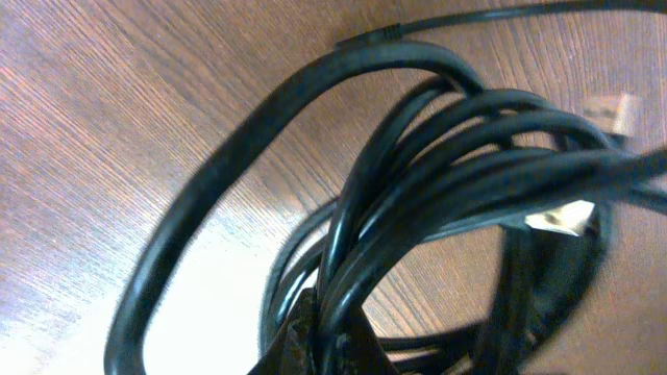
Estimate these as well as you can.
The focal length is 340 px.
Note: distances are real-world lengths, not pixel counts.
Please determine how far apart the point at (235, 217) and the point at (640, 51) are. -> 31.1 cm
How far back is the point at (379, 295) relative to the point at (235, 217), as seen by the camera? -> 6.6 cm
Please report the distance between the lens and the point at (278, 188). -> 22.9 cm
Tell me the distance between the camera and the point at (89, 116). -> 18.4 cm
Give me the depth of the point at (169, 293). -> 25.1 cm
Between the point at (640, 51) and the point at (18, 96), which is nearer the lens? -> the point at (18, 96)
